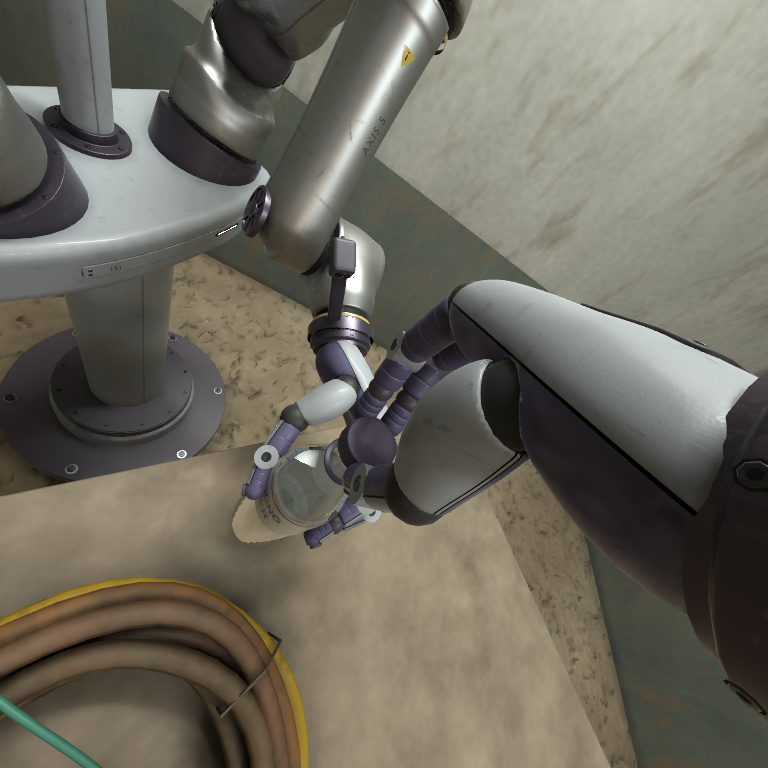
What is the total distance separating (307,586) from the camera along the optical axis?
35.3 centimetres

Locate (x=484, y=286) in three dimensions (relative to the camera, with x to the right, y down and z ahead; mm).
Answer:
(35, -34, 113)

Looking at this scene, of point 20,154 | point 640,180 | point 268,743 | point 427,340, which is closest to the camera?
point 427,340

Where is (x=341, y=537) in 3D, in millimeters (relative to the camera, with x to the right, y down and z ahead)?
(-52, 188, 396)

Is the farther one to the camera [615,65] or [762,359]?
[762,359]

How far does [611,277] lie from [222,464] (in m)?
1.52

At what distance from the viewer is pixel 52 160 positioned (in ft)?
1.12

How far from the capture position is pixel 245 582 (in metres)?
0.33

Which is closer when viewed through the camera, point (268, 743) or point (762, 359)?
point (268, 743)

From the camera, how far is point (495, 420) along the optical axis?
7.9cm

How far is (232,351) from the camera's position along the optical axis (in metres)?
1.30

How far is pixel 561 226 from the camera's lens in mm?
1162

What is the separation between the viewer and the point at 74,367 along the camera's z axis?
87.2cm

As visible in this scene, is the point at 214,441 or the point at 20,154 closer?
the point at 20,154

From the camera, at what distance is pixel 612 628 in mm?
1674

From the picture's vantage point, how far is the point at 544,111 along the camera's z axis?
3.020ft

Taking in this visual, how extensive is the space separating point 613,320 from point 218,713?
13.60 inches

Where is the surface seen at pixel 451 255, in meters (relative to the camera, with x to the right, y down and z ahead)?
(0.271, -0.516, 1.298)

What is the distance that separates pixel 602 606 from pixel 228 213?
2396 millimetres

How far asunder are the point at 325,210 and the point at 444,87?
37.79 inches

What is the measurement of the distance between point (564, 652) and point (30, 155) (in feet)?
7.22

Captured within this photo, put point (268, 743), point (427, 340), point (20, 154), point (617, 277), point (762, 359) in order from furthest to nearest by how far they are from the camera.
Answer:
1. point (762, 359)
2. point (617, 277)
3. point (20, 154)
4. point (268, 743)
5. point (427, 340)

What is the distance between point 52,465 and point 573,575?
225.2 centimetres
